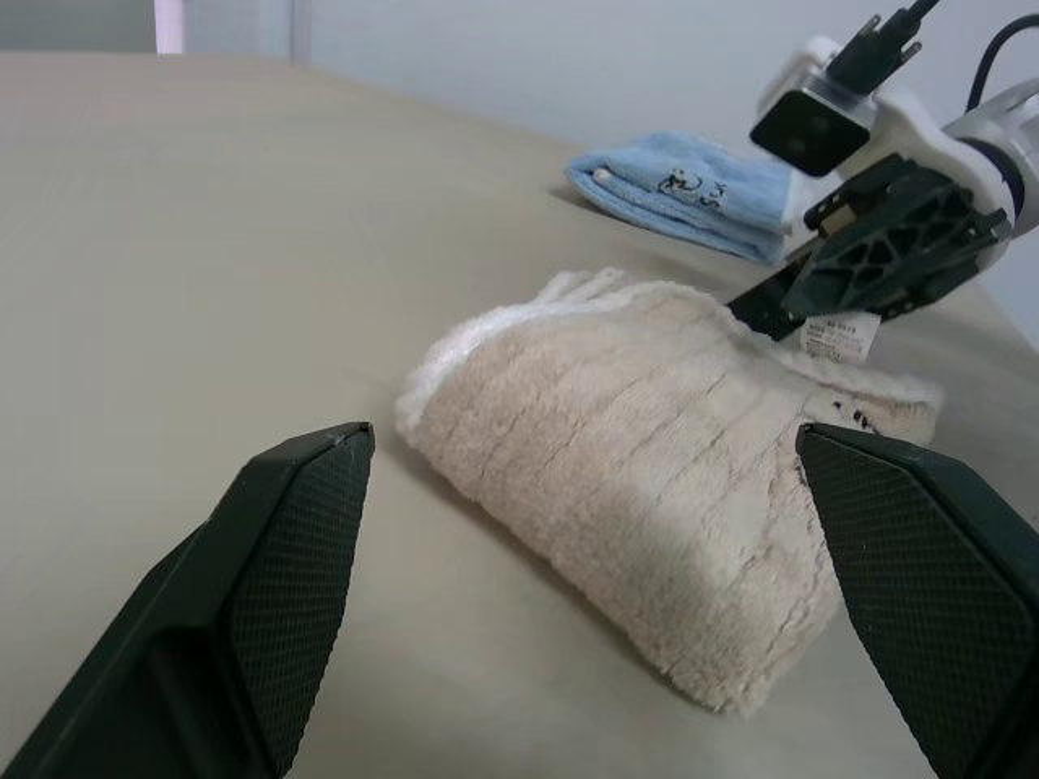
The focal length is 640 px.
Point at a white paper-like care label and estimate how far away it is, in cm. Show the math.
Position in the image: (835, 336)
Edges: (801, 337), (872, 337)
Size in the image = 872 - 801 = 71 px
Real size ≈ 2.7 cm
Distance = focal length · real size / size in the image = 640 · 2.7 / 71 = 24.3 cm
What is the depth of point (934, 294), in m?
0.242
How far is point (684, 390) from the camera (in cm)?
17.1
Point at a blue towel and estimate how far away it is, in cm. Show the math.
Position in the image: (676, 185)
Edges: (583, 156), (784, 217)
Size in the image = √((784 - 583)² + (217 - 156)²) = 210 px
Real size ≈ 13.7 cm
Distance = focal length · real size / size in the image = 640 · 13.7 / 210 = 41.8 cm
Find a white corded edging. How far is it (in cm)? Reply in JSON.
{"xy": [460, 340], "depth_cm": 17.1}
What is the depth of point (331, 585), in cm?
8.3
